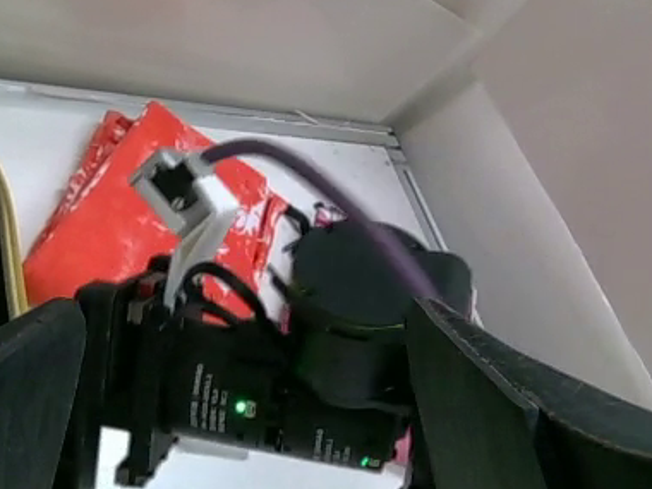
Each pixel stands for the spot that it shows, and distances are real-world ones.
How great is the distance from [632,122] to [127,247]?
631 mm

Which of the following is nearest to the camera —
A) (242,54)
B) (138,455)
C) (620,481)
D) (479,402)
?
(620,481)

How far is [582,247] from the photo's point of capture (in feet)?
3.018

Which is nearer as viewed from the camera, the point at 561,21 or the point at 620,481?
the point at 620,481

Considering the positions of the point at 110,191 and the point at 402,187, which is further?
the point at 402,187

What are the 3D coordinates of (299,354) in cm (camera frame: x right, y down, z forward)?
(-1.1, 4.3, 26.4)

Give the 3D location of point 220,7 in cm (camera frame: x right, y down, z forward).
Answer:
(-12.4, -27.7, 77.3)

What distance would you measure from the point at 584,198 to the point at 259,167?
430 mm

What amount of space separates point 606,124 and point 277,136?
16.93 inches

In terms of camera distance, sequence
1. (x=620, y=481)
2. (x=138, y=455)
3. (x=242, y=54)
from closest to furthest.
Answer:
(x=620, y=481) < (x=138, y=455) < (x=242, y=54)

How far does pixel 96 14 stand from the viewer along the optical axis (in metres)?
0.714

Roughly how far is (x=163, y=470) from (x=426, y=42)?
0.690m

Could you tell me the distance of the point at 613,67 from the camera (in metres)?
0.874

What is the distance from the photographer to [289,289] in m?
0.250

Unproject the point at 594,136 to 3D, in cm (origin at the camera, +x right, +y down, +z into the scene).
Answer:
(34.7, -14.1, 89.9)

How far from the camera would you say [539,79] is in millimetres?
951

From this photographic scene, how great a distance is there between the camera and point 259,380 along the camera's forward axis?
29.4 centimetres

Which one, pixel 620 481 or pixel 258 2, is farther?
pixel 258 2

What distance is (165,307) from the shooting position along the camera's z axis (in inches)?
11.39

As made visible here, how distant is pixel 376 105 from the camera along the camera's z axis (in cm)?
107.4

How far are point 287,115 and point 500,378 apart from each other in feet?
3.014

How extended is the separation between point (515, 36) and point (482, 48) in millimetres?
55

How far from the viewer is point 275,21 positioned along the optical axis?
2.714 ft
